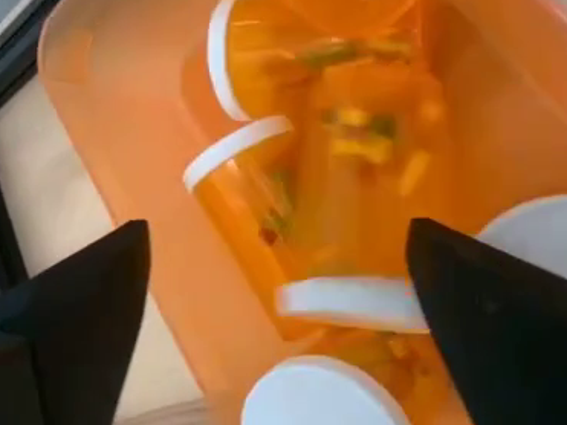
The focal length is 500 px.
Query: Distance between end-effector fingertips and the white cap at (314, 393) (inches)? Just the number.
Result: 1.7
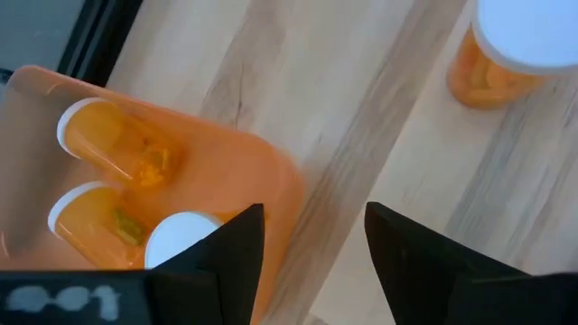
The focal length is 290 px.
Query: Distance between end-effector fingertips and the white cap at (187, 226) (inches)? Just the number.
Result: 2.3
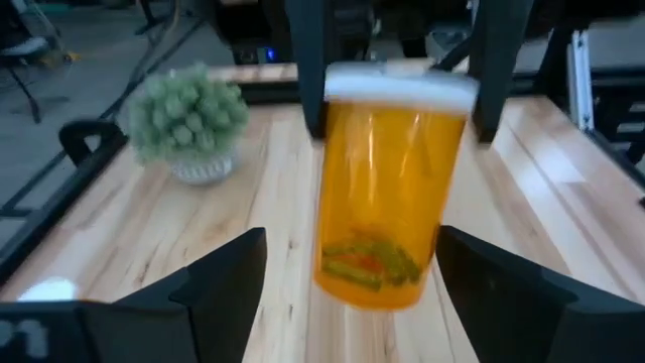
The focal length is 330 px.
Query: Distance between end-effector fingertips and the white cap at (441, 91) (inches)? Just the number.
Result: 2.1
